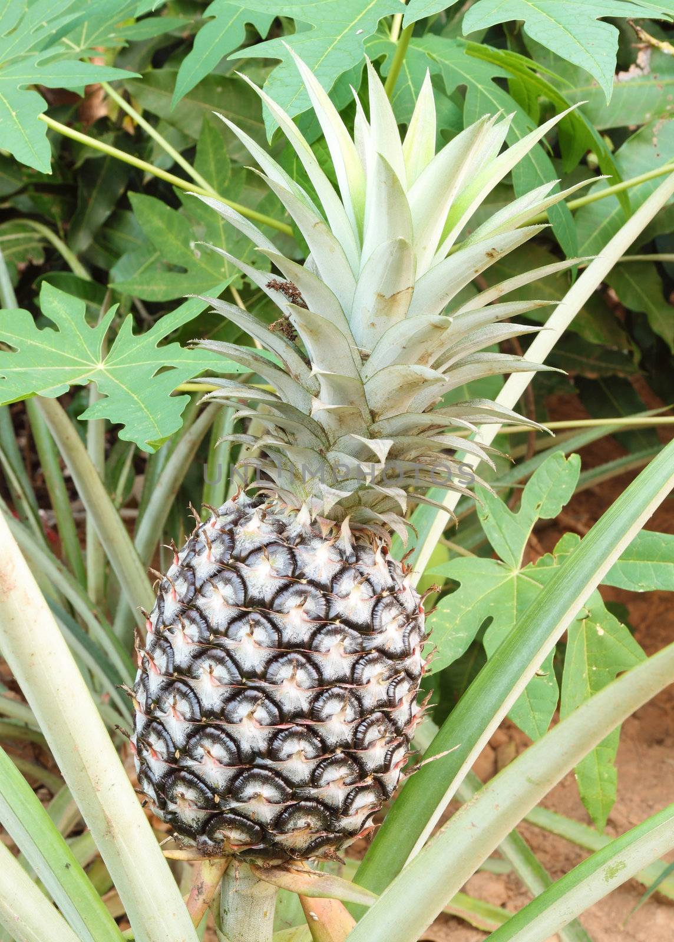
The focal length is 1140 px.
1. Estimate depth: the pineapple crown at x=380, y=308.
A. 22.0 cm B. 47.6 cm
B
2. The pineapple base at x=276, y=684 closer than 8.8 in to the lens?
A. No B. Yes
A
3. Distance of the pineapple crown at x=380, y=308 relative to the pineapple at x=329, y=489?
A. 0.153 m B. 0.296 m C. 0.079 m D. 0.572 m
C
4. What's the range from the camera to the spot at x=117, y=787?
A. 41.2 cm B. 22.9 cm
A
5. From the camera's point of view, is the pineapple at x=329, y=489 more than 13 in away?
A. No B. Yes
B
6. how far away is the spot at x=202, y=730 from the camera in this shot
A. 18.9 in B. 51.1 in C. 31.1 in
A
